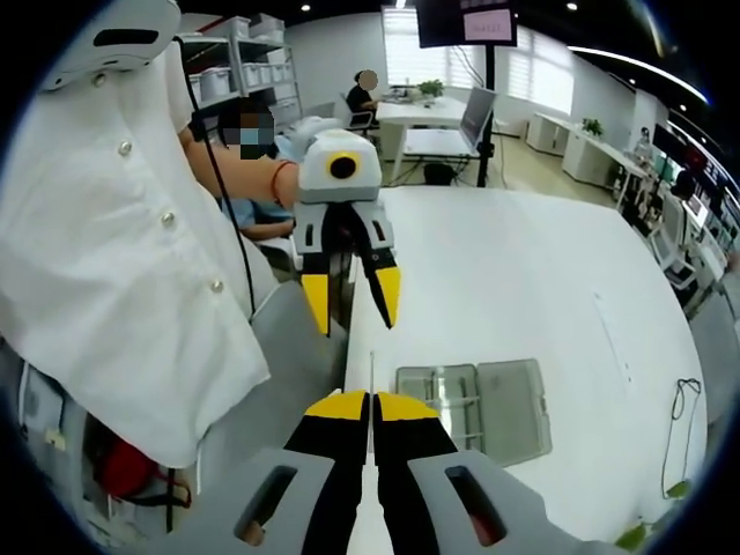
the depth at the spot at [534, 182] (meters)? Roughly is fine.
2.35
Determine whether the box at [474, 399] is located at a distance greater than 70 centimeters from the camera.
no
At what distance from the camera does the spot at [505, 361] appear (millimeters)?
319
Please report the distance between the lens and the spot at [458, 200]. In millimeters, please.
683
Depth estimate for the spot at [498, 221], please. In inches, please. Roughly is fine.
24
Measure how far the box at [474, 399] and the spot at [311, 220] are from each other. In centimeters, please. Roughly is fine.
30
